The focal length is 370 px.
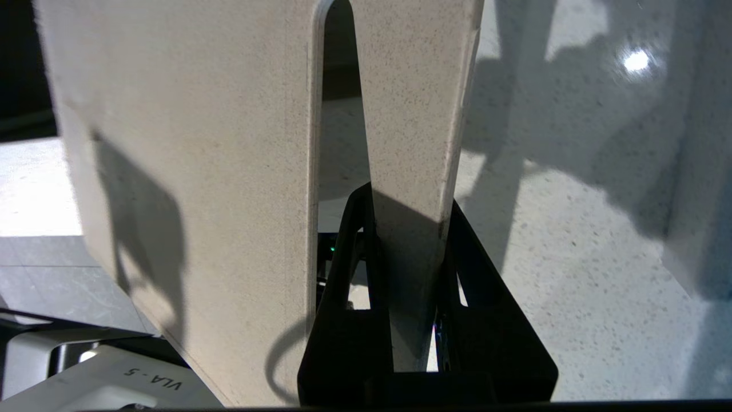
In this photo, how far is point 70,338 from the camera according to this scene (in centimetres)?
40.8

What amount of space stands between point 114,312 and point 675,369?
526 mm

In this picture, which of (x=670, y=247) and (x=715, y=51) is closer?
(x=715, y=51)

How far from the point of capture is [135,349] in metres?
0.413

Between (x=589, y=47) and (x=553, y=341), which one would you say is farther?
(x=553, y=341)

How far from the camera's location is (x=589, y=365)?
0.917 feet

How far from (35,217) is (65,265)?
60mm

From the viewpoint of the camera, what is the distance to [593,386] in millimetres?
283

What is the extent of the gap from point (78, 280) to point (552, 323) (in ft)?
1.526

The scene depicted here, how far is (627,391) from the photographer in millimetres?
278

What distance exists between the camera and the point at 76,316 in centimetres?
42.2

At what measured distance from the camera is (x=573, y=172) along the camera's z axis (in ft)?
0.764

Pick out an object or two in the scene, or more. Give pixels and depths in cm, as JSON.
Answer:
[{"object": "slot handle", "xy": [337, 103], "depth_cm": 24.4}]

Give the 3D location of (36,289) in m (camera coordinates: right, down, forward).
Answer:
(-0.373, 0.091, 0.412)

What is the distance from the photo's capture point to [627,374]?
275 mm

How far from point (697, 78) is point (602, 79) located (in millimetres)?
43

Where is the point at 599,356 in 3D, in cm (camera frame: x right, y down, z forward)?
(17.4, 11.2, 27.6)
